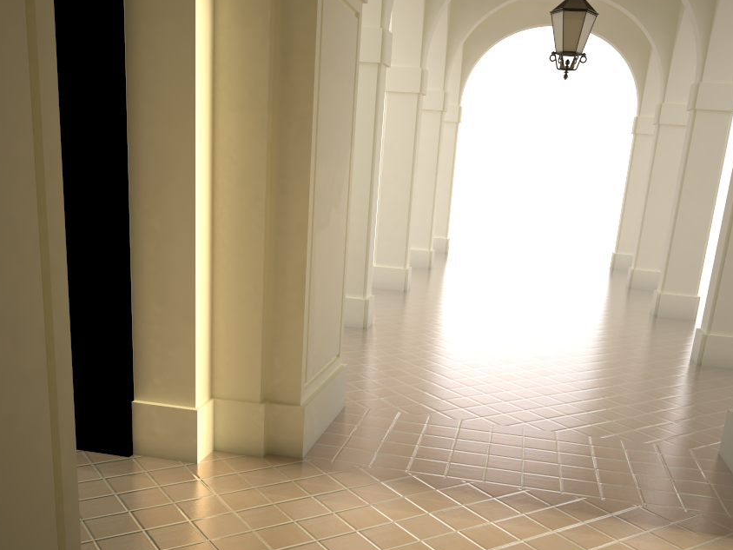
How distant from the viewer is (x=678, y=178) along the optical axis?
13896 mm

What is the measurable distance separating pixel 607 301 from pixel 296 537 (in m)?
12.0

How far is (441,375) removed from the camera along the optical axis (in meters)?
8.76

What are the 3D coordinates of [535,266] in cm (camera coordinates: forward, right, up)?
(2071, 454, 21)

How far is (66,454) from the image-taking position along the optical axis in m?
2.76

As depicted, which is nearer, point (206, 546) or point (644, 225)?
point (206, 546)

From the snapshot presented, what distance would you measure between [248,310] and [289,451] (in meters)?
1.17

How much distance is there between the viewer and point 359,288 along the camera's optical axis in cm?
1110

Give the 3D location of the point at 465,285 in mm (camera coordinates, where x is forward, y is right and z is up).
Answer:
(16209, 2081, -231)

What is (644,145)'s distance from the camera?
68.7ft

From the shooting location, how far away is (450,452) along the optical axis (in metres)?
6.29

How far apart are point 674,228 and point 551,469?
904 cm

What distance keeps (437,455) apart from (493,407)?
1.62 m

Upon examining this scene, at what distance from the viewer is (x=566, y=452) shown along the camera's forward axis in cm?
647

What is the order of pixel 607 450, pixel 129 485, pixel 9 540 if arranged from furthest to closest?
pixel 607 450 → pixel 129 485 → pixel 9 540

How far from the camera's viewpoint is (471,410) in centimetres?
750

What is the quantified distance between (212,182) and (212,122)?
0.41m

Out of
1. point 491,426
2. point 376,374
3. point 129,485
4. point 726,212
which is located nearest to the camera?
point 129,485

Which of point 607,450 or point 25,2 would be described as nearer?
point 25,2

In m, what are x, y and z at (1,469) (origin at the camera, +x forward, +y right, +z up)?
(2.40, -1.18, -0.62)

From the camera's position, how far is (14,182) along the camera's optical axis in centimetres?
244

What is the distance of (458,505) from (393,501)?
47 centimetres

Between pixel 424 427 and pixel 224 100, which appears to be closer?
pixel 224 100
